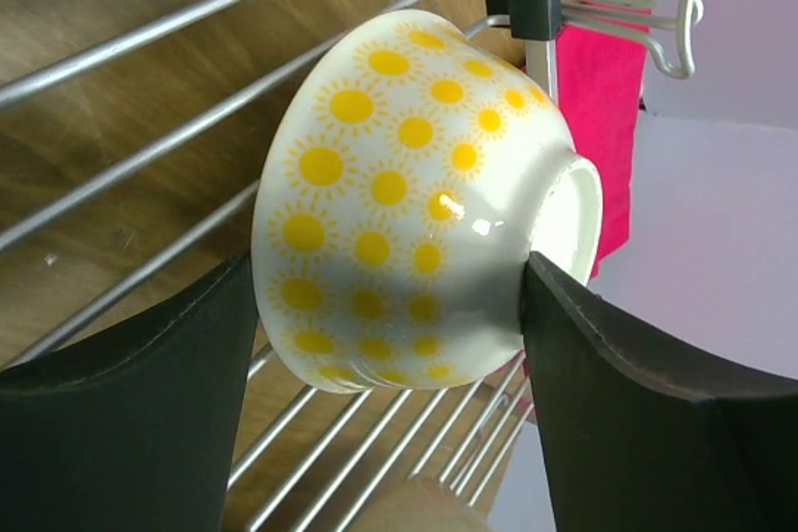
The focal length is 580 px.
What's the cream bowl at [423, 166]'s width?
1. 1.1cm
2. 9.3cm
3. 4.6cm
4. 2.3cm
2.
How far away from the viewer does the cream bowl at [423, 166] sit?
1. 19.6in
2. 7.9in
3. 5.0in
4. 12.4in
3.
